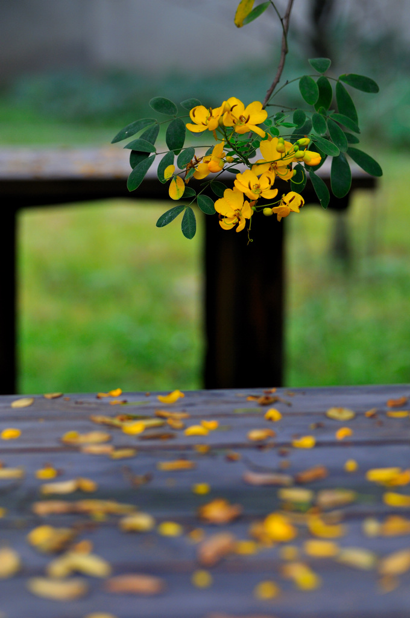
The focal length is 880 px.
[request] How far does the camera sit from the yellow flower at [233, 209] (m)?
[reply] Close to 0.740 m.
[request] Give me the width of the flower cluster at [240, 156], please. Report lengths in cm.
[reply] Just about 12.1 cm.
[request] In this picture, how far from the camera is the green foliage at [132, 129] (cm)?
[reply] The camera is 75.3 cm from the green foliage at [132, 129].
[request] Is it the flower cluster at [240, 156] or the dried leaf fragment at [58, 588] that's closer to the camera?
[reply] That's the dried leaf fragment.
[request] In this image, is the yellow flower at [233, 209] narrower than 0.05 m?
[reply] Yes
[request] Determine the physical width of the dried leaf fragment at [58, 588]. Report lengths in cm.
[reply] About 1.3 cm across.
